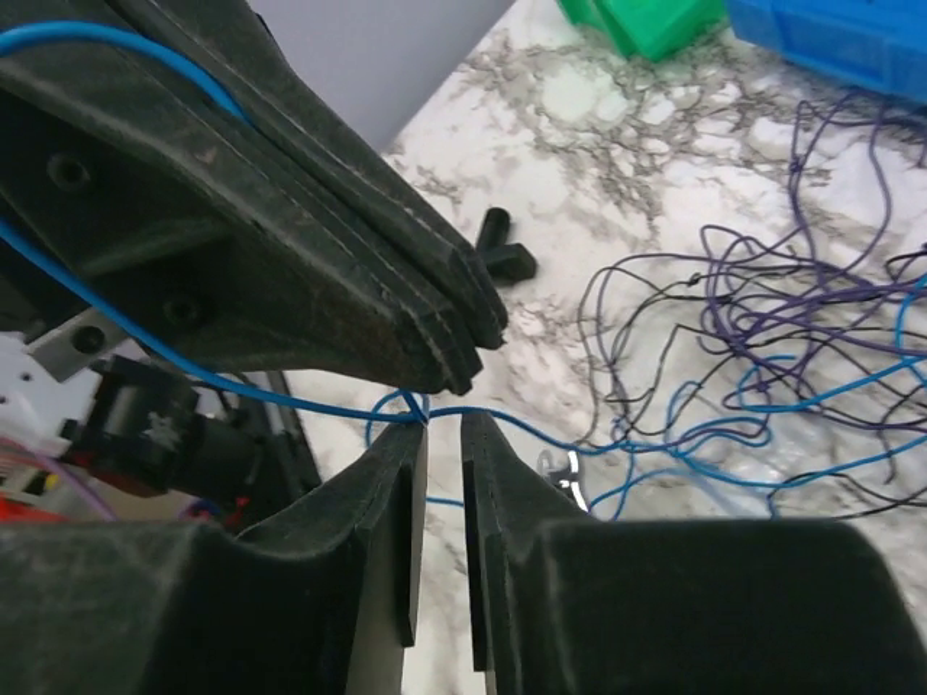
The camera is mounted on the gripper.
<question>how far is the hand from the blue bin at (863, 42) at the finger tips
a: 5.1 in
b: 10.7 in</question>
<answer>b</answer>
